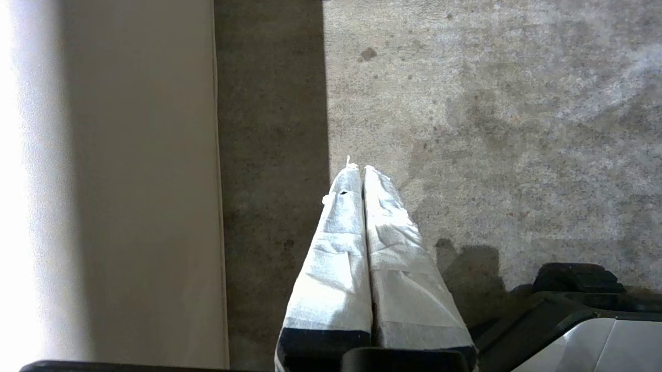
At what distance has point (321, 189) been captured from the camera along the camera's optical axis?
0.58 metres

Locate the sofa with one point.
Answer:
(139, 185)

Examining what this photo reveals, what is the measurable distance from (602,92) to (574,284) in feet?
0.99

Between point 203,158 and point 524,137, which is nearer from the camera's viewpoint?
point 203,158

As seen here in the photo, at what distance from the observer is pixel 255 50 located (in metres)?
0.58

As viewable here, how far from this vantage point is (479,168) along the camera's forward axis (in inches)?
22.38

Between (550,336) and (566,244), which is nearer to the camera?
(550,336)

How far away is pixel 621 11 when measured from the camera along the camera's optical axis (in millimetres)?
558

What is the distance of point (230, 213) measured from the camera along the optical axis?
58.2 cm

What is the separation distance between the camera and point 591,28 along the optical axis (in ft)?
1.84

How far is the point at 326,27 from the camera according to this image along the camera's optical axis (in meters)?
0.57

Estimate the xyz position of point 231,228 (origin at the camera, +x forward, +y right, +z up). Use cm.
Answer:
(58.2, -16.4, -7.0)

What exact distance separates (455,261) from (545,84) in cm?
31.4

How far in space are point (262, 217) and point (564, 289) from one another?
1.541 ft

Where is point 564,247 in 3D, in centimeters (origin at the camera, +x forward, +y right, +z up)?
(56.5, 37.1, -9.9)

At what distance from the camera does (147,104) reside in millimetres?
260

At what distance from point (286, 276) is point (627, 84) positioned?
0.62 m
